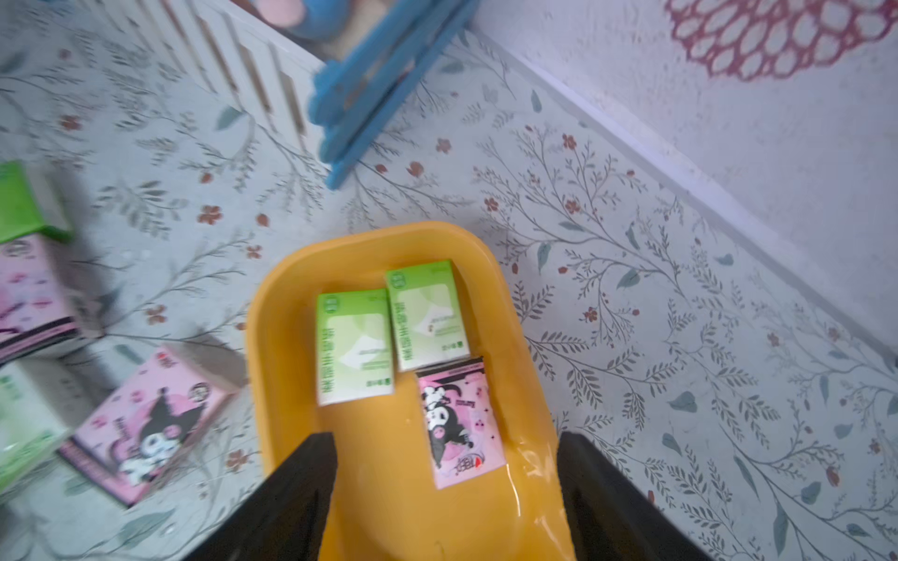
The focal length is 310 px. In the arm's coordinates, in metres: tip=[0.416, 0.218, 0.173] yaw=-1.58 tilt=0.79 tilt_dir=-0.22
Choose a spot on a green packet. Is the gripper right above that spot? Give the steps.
Green packet: at (353, 343)
Going straight down, the gripper lands at: (403, 409)
Gap right in the image: about -0.040 m
Gap up in the image: about 0.044 m
Image right, in the arm's axes = (cos(yaw), sin(yaw)) = (cos(-1.58), sin(-1.58)) = (-0.009, -1.000)
Image up, in the arm's axes = (-sin(yaw), cos(yaw)) = (1.000, -0.009)
Move = gap right * image right + gap up * image up = -0.040 * (-0.009, -1.000) + 0.044 * (1.000, -0.009) = (0.044, 0.040) m
Target = tip + move = (0.416, 0.218) + (0.044, 0.040) = (0.460, 0.258) m
Distance to move = sqrt(0.044^2 + 0.040^2) = 0.059 m
Lined up (within 0.02 m)? 0.059 >= 0.02, so no
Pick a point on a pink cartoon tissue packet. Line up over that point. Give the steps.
Pink cartoon tissue packet: at (141, 431)
Going straight down, the gripper lands at: (403, 409)
Gap right in the image: about -0.159 m
Gap up in the image: about -0.008 m
Image right, in the arm's axes = (cos(yaw), sin(yaw)) = (cos(-1.58), sin(-1.58)) = (-0.009, -1.000)
Image up, in the arm's axes = (-sin(yaw), cos(yaw)) = (1.000, -0.009)
Move = gap right * image right + gap up * image up = -0.159 * (-0.009, -1.000) + (-0.008) * (1.000, -0.009) = (-0.007, 0.159) m
Target = tip + move = (0.416, 0.218) + (-0.007, 0.159) = (0.409, 0.377) m
Distance to move = sqrt((-0.007)^2 + 0.159^2) = 0.159 m
Lined up to begin with (within 0.02 m)? 0.159 >= 0.02, so no
